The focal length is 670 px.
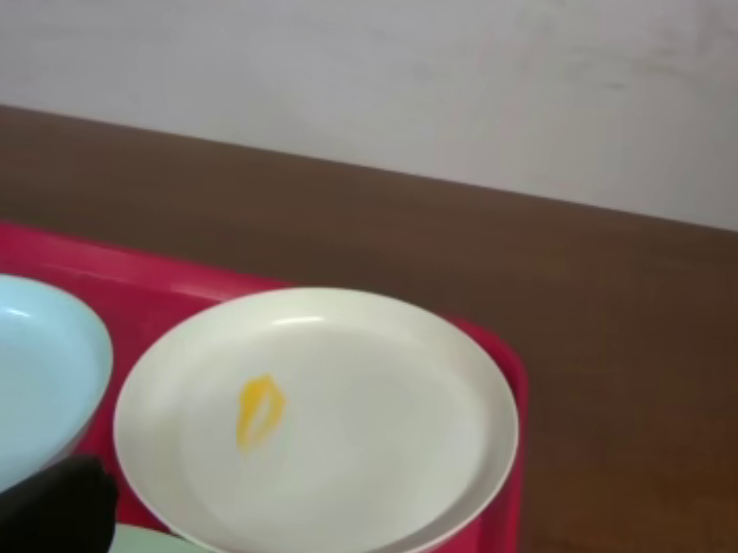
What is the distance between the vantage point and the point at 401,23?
560 mm

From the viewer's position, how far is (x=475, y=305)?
1.482 feet

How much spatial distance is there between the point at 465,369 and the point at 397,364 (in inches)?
1.52

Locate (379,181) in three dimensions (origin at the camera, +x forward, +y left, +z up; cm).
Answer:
(60.6, -1.1, 8.6)

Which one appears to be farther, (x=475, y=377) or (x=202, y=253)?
(x=202, y=253)

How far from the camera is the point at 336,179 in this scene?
0.602 metres

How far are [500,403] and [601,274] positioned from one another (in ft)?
0.670

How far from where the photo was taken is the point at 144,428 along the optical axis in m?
0.317

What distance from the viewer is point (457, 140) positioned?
1.974ft

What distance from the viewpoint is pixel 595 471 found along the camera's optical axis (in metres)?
0.333

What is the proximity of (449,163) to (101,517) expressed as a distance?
0.548 meters

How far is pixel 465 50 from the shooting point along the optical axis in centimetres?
55.9

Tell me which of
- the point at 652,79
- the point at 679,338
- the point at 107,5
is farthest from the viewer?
the point at 107,5

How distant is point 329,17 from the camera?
1.877ft

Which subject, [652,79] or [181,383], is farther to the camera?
[652,79]

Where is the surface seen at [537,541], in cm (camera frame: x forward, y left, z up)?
(29.6, -7.5, -11.8)

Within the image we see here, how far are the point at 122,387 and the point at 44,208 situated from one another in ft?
0.725

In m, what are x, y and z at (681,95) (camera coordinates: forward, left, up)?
(0.537, -0.265, 0.153)

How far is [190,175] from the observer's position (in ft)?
1.911

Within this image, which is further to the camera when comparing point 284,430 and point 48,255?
point 48,255

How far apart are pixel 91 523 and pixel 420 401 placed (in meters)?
0.272

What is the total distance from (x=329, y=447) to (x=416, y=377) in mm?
70

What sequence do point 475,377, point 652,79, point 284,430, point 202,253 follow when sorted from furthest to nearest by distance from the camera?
point 652,79
point 202,253
point 475,377
point 284,430
